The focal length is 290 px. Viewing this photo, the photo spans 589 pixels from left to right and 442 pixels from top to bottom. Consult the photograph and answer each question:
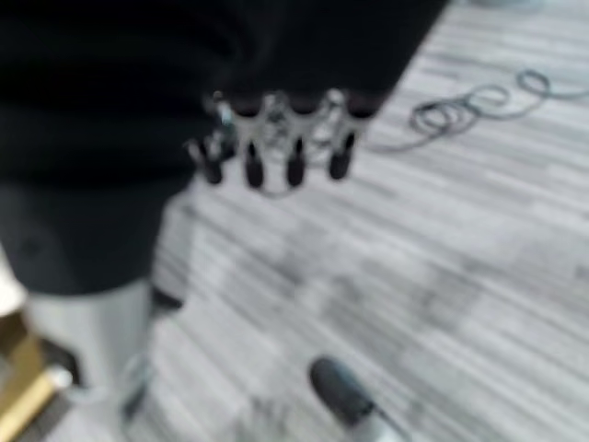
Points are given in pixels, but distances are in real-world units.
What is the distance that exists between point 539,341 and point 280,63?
649 millimetres

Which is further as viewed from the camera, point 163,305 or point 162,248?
point 162,248

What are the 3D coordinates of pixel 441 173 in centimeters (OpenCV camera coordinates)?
(39.8, -15.4, 72.0)

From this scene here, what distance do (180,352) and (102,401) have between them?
528 mm

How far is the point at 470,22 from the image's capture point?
1.044m

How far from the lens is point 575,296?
517 mm

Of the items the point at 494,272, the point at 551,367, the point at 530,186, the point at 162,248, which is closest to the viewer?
the point at 551,367

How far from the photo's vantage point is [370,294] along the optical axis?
0.601m

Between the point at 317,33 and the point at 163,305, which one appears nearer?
the point at 317,33

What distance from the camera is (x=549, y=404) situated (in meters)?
0.448

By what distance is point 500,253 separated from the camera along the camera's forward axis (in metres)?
0.587

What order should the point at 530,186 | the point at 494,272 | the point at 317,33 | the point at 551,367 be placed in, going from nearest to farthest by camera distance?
the point at 317,33 → the point at 551,367 → the point at 494,272 → the point at 530,186

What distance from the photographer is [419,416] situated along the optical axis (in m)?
0.481

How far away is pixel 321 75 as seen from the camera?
0.282ft

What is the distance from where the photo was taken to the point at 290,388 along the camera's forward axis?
1.795ft

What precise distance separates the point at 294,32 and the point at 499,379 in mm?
617

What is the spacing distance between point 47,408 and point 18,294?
45.6cm

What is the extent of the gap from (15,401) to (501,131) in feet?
4.008

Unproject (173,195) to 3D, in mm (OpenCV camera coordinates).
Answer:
(-33, -12, 89)

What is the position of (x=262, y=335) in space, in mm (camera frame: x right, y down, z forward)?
(-38, 210, 610)

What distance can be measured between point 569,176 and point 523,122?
0.196 meters

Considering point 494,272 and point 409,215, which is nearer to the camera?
point 494,272

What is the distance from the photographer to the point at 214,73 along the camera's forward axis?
0.067m
